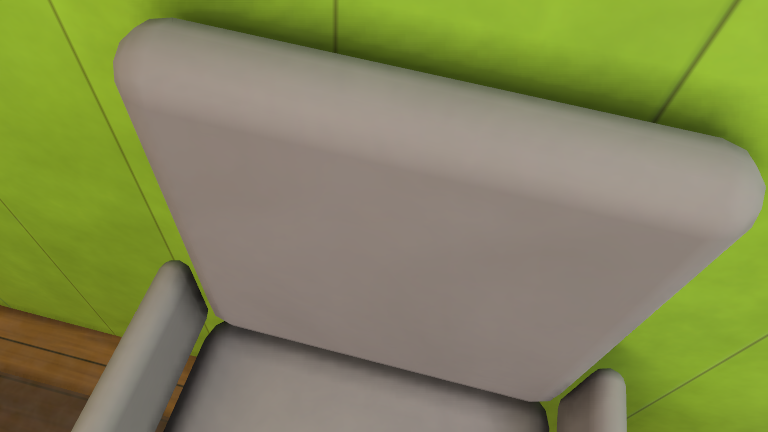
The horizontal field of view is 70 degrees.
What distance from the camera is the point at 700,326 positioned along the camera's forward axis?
0.759 meters

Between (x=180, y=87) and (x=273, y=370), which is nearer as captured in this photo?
(x=180, y=87)

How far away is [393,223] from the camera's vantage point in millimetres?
532

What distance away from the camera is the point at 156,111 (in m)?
0.479

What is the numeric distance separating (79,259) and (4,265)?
0.272 meters

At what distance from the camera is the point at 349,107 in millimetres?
448

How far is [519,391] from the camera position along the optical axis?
0.809 metres

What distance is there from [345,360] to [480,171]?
54.1 centimetres

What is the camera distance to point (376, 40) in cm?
49.9

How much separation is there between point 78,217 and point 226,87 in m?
0.627

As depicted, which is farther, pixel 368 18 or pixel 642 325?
pixel 642 325

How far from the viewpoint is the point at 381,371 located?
890 mm

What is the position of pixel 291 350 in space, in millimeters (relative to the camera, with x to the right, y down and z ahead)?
(-151, 219, 897)

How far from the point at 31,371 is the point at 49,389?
7.8cm

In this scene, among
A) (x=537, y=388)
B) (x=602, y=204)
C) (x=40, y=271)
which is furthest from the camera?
(x=40, y=271)

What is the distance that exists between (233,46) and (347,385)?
0.582 m

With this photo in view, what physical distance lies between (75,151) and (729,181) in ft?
2.564

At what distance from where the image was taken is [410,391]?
87.2 centimetres

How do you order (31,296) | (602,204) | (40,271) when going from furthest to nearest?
(31,296) > (40,271) > (602,204)

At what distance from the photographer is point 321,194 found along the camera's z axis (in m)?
0.521

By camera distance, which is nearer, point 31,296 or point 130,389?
point 130,389

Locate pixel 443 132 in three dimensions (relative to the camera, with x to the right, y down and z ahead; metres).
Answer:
(0.048, -0.067, 0.444)

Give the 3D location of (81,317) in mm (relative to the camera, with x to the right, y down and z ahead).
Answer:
(-768, 258, 1397)
